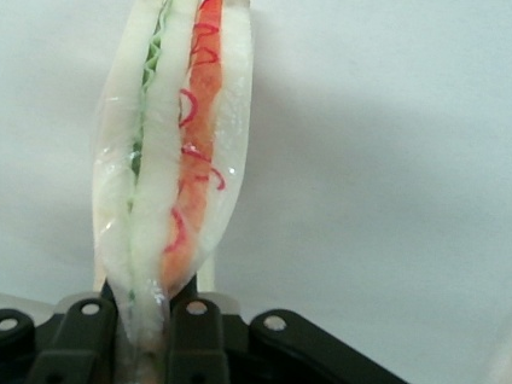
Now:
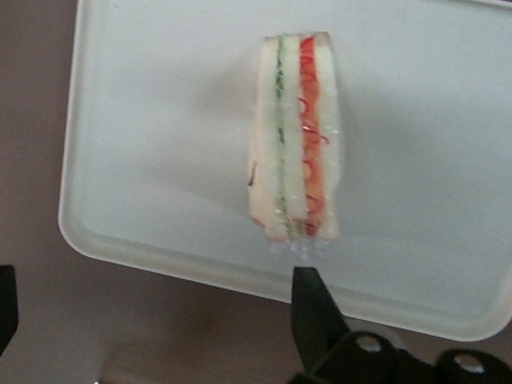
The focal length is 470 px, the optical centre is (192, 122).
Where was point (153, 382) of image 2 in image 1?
out of view
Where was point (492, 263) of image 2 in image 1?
[491, 325]
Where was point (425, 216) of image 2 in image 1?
[408, 261]
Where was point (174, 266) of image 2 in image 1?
hidden
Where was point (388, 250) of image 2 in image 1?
[356, 307]
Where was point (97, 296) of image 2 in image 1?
out of view
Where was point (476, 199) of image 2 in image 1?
[477, 239]
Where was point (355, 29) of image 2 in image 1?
out of view
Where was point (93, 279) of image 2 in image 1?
out of view
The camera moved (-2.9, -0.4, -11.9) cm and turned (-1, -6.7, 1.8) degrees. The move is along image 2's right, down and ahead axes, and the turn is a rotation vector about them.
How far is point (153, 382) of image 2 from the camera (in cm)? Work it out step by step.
In image 1: out of view, so can't triangulate
Estimated depth: about 45.2 cm
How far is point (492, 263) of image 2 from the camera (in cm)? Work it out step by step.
In image 1: (491, 325)
Lens distortion: small
Without the rotation = (491, 325) rotated by (1, 6.7, -1.8) degrees = (579, 322)
Disparity in x = 579 - 492 = 87 px
Pixels from centre = 579 - 192 = 387 px
Depth = (focal length * move right - pixels from centre * move ahead) / disparity = (470 * (-2.9) - 387 * (-11.9)) / 87 = (-1363 - (-4605.3)) / 87 = 3242.3 / 87 = 37.3 cm
